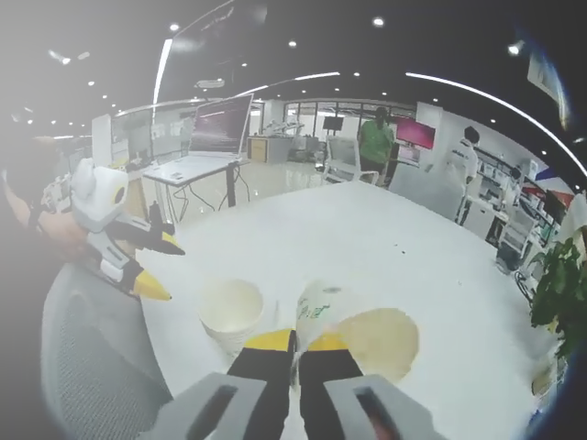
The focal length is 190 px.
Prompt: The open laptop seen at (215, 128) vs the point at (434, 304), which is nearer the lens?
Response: the point at (434, 304)

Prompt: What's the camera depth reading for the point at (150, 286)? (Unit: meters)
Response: 0.169 m

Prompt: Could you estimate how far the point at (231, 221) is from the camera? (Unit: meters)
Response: 0.547 m

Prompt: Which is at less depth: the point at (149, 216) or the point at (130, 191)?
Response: the point at (130, 191)

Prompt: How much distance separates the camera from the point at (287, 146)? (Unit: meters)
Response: 4.433 m

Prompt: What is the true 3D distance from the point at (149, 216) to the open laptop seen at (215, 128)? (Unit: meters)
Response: 1.612 m

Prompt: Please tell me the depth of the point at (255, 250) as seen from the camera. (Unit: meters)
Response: 0.437 m

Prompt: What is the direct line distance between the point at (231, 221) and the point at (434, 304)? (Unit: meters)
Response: 0.572 m

